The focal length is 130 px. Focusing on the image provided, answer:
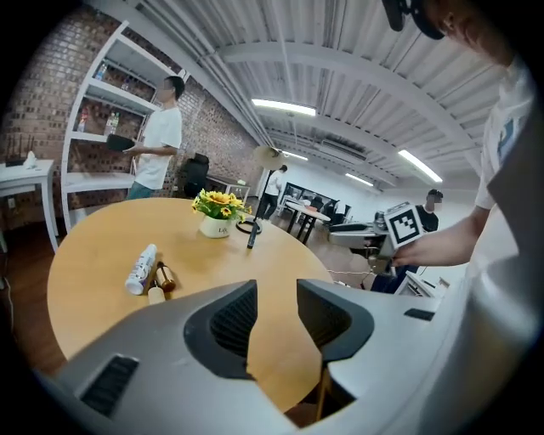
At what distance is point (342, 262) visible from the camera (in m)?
2.576

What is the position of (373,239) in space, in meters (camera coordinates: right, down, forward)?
(0.197, 0.051, 0.218)

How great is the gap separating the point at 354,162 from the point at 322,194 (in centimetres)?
188.4

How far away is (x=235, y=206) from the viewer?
48.9 cm

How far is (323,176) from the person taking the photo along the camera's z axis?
500.8 cm

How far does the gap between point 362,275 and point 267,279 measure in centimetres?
274.8

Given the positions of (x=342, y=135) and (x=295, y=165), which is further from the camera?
(x=295, y=165)

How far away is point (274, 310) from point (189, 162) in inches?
101.44

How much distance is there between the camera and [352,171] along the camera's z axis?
4.629 m

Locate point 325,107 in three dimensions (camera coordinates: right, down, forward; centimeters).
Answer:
(108.0, -227.4, 217.0)

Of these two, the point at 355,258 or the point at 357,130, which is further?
the point at 355,258

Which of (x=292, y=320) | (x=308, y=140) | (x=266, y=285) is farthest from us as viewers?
(x=308, y=140)

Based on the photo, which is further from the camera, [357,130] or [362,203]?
[362,203]

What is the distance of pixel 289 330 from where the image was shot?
0.223 metres

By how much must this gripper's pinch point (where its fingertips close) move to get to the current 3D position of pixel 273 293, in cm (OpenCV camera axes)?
(-1.4, 16.7, 21.0)

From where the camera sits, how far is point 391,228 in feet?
0.614

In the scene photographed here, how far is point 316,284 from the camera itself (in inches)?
3.30

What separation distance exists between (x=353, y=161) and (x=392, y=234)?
4172mm

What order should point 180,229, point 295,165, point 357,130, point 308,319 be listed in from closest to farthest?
point 308,319
point 180,229
point 357,130
point 295,165

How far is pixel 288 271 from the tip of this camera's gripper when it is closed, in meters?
0.372

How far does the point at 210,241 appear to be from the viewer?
1.451 feet

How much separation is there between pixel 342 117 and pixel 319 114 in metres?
0.532

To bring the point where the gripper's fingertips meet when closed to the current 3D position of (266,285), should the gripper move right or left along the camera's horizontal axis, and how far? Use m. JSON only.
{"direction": "left", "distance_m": 0.034}

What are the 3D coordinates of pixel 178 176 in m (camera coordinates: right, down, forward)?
(-1.870, -0.722, 2.075)

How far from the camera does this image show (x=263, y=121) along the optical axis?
12.642 ft

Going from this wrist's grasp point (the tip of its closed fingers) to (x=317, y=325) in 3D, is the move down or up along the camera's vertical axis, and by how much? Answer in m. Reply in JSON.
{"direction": "down", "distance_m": 0.026}

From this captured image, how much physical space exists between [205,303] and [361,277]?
9.640ft
